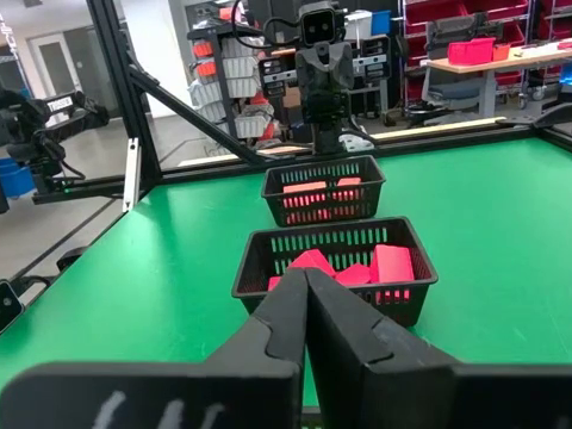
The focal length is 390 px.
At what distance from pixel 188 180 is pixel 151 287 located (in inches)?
14.06

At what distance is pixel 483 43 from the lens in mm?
2115

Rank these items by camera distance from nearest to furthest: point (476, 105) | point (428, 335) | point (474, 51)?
point (428, 335), point (474, 51), point (476, 105)

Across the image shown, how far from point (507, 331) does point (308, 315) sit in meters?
0.267

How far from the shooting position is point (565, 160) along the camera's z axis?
55.9 centimetres

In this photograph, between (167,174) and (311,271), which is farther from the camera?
(167,174)

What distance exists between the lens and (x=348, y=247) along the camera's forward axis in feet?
1.228

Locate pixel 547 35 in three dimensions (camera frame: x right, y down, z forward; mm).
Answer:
(2220, -1527, 3401)

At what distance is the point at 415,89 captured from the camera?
3738mm

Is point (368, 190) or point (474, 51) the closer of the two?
point (368, 190)

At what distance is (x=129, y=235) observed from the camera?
0.544 metres

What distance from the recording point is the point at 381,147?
0.692m

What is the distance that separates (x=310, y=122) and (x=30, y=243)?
2683 mm

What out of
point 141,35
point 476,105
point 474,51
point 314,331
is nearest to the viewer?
point 314,331

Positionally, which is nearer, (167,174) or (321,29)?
(321,29)

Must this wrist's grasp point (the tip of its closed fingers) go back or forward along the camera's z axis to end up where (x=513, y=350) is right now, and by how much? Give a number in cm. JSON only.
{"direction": "forward", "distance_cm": 16.7}

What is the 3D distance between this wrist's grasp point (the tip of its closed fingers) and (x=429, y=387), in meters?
0.069

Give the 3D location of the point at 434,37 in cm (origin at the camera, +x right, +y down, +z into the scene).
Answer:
(102.3, -122.6, 272.8)

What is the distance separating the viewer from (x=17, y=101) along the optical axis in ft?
2.250

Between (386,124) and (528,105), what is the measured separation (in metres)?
1.146

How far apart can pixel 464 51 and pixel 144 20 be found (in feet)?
12.061

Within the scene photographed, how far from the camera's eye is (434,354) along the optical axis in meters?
0.061

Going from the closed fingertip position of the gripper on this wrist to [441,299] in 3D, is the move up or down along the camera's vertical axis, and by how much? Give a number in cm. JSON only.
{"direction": "down", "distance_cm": 5.3}

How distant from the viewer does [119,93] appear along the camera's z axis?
0.668m

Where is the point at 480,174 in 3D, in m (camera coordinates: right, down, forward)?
(0.274, -0.056, 0.560)

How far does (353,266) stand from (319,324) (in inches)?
11.20

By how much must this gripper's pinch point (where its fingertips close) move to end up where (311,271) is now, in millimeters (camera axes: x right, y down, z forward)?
(3, -4, -6)
